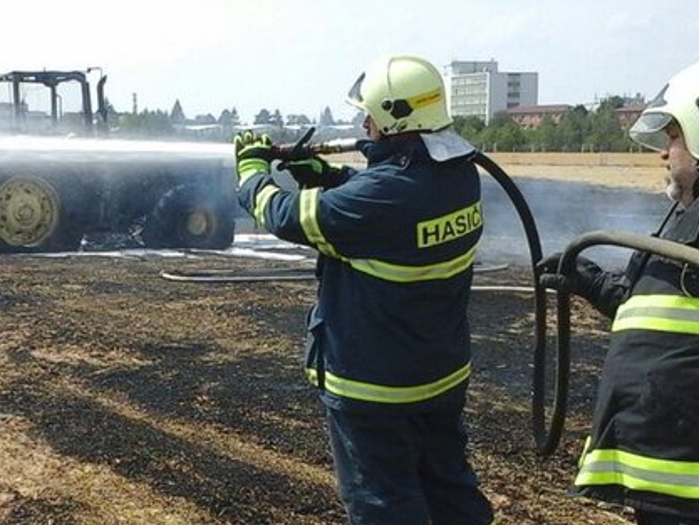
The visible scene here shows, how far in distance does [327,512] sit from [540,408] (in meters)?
1.65

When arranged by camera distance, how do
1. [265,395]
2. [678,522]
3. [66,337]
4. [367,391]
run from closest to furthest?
[678,522], [367,391], [265,395], [66,337]

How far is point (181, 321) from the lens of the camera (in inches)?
424

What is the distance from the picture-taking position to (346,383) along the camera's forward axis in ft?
13.7

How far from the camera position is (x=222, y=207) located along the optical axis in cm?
1860

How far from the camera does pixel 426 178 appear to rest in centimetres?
414

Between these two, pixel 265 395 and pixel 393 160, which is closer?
pixel 393 160

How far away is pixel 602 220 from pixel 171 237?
1014 centimetres

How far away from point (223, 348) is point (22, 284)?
4.32 meters

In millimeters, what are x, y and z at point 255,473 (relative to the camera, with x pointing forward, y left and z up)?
(6221, 484, -1093)

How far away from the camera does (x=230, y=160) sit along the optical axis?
62.2 ft

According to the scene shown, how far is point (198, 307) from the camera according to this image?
11602 mm

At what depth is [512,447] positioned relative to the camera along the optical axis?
697 centimetres

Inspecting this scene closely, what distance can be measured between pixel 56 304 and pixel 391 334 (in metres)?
7.96

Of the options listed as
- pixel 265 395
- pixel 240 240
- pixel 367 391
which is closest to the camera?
pixel 367 391

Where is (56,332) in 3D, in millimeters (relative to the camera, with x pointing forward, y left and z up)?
(9889, 2424, -574)

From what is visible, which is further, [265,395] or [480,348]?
[480,348]

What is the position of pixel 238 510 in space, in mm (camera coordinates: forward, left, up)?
(5629, 518, -1166)

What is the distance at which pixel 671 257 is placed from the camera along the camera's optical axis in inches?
111

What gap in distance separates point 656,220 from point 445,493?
19.8m

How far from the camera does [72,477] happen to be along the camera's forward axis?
6.03 metres

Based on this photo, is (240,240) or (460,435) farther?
(240,240)

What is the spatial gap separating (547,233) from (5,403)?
16.7 m
